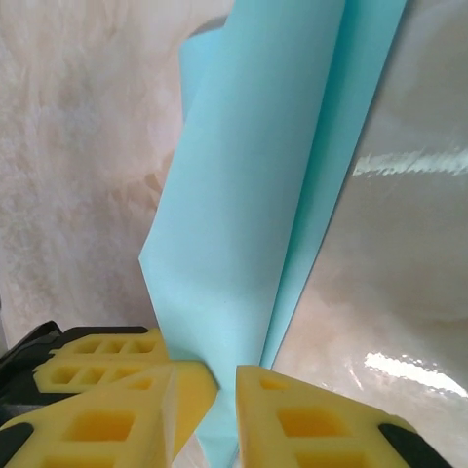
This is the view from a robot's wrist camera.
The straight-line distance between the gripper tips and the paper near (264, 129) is 6.5 cm.
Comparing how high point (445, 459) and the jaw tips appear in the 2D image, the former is lower.
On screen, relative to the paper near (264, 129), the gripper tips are lower.
